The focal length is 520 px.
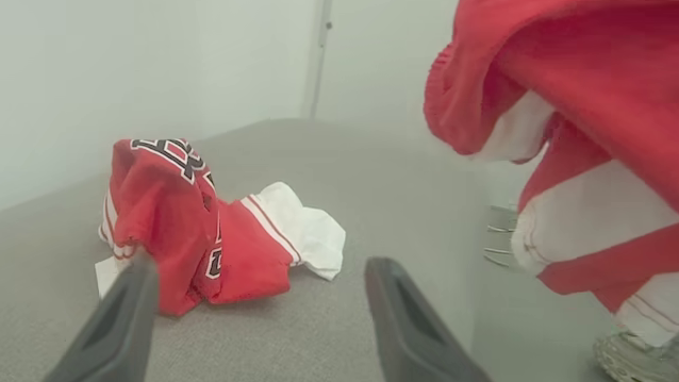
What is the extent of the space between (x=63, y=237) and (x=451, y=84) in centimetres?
43.7

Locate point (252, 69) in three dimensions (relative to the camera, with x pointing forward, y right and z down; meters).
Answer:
(1.409, -0.230, -0.324)

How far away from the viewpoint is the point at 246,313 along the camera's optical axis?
0.420 m

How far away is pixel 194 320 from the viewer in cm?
40.0

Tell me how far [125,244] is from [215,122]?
946 millimetres

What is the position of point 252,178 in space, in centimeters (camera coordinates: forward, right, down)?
(75.5, -12.4, -1.9)

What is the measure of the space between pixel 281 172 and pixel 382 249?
0.890 feet

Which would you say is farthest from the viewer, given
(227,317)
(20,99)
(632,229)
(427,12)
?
(427,12)

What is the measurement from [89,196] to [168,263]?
0.966 feet

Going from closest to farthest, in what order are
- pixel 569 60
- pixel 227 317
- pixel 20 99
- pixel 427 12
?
pixel 569 60 → pixel 227 317 → pixel 20 99 → pixel 427 12

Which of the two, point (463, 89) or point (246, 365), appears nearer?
point (463, 89)

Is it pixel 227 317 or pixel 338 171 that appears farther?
pixel 338 171

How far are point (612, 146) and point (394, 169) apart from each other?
0.688m

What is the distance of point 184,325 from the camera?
394 millimetres

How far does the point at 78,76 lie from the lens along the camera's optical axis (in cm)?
82.6

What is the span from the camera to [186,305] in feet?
1.326

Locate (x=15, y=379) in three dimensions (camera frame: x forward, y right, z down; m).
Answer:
(0.337, -0.231, 0.135)

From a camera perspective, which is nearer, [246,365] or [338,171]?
[246,365]

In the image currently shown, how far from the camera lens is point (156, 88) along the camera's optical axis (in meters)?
1.032

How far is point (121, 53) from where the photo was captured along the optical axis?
2.990 feet

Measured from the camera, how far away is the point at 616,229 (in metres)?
0.236

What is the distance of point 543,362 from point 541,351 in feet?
0.121

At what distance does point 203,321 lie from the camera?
1.318 feet
